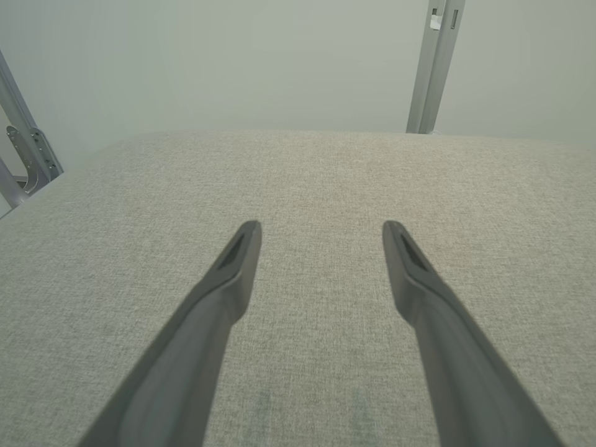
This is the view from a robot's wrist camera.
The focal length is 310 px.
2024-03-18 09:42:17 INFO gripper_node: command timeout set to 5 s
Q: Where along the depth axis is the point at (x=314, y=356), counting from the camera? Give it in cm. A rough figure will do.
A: Approx. 18 cm
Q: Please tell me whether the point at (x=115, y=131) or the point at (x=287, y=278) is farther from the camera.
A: The point at (x=115, y=131)
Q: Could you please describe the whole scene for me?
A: Two grey gripper fingers reach in from the bottom of the view over a bare surface with a speckled, fabric-like look. Behind it is a plain pale wall or panel, with a metal upright towards the right and part of a metal frame at the left edge.
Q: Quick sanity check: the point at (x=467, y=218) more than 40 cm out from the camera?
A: No
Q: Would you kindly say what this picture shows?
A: It shows two grey gripper fingers held over an empty, speckled grey-beige surface, with a pale wall and metal framing behind it.
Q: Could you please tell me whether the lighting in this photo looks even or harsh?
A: The lighting looks soft and fairly even, with no harsh shadows.
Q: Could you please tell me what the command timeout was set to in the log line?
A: 5 s
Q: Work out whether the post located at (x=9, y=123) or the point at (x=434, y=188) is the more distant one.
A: The post located at (x=9, y=123)
